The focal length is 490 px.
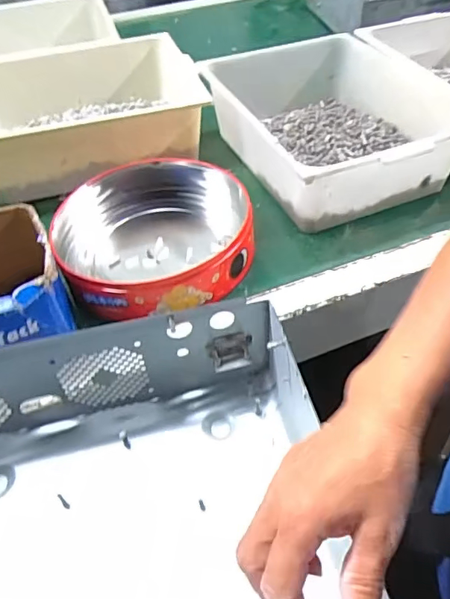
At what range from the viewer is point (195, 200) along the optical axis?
28.26 inches

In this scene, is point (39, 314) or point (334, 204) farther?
point (334, 204)

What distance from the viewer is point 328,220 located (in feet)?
2.128

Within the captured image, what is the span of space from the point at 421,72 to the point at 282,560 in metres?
0.697

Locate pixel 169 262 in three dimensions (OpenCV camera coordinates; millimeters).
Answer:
(-70, -47, 637)

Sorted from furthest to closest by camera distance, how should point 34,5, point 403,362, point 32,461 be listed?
point 34,5, point 32,461, point 403,362

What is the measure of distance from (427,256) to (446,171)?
15.7 cm

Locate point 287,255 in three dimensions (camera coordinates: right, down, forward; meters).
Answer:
(0.082, -0.057, 0.633)

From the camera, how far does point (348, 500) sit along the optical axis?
0.234 metres

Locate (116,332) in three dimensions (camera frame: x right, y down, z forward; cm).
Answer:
(-9.1, 2.7, 41.9)

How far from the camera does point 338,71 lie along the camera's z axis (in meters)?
0.831

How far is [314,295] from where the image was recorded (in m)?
0.567

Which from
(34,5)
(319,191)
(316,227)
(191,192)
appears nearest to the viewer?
(319,191)

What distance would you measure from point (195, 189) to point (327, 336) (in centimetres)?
29.8

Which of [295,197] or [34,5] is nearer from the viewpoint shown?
[295,197]

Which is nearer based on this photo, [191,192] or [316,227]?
[316,227]

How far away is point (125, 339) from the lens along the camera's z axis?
0.428 metres

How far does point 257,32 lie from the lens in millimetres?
1157

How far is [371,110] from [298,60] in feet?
0.492

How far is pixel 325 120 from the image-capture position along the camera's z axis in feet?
2.649

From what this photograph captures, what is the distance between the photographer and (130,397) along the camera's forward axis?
1.581 ft

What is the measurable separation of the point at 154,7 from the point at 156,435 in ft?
3.933

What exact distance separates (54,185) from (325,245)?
0.410 meters
